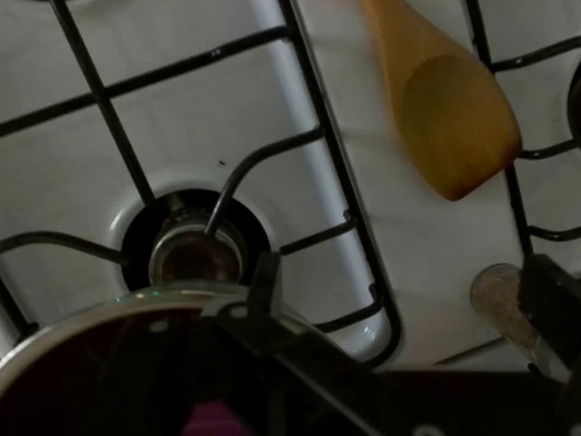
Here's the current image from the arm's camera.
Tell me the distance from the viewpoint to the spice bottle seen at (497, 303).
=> The camera depth at the spice bottle seen at (497, 303) is 10.8 in.
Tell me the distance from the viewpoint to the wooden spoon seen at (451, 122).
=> The camera depth at the wooden spoon seen at (451, 122) is 10.5 in.
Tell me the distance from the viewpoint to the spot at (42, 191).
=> The camera depth at the spot at (42, 191) is 11.5 in.
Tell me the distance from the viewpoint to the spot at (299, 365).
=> The camera depth at the spot at (299, 365) is 3.4 in.
